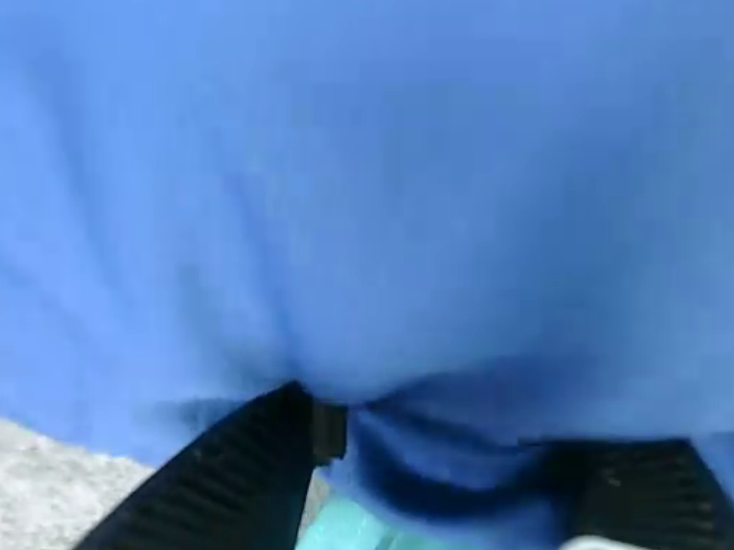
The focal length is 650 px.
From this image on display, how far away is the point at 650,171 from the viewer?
0.081 m

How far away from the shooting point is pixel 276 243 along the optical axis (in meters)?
0.097

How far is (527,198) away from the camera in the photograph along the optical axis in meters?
0.086

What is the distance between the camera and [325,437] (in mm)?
114

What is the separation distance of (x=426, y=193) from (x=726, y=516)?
58mm

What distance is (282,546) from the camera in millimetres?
103

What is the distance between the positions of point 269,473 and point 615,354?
0.056 metres

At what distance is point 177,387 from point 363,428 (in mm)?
35

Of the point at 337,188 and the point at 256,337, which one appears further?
the point at 256,337

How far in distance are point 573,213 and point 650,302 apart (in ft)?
0.059

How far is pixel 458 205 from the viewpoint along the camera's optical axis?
0.287 ft

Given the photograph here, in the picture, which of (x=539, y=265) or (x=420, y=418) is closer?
(x=539, y=265)

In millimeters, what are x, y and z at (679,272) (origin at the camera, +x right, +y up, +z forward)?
(42, 0, 88)

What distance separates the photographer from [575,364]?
101 mm

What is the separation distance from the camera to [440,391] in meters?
0.110

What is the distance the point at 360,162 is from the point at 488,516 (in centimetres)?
7.3

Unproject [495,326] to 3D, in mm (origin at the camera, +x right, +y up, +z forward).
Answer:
(20, -8, 99)

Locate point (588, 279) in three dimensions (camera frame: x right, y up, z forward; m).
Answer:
(0.031, -0.001, 0.092)

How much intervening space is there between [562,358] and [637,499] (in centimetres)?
2.2

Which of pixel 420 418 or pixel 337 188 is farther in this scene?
pixel 420 418

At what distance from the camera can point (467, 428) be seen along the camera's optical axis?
0.114m
